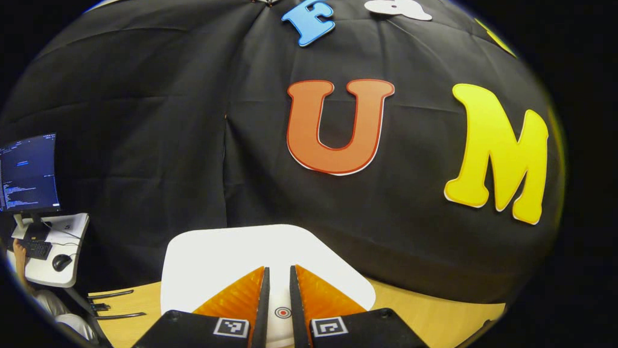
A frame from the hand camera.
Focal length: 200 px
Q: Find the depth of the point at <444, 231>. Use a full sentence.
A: The estimated depth of the point at <444, 231> from the camera is 34.1 centimetres.
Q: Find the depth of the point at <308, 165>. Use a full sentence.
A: The estimated depth of the point at <308, 165> from the camera is 53.6 centimetres.
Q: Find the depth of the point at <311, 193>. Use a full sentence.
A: The estimated depth of the point at <311, 193> from the camera is 53.6 centimetres.
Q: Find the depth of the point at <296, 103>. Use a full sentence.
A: The estimated depth of the point at <296, 103> from the camera is 55.5 centimetres.
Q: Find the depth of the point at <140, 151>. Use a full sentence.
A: The estimated depth of the point at <140, 151> from the camera is 49.8 centimetres.
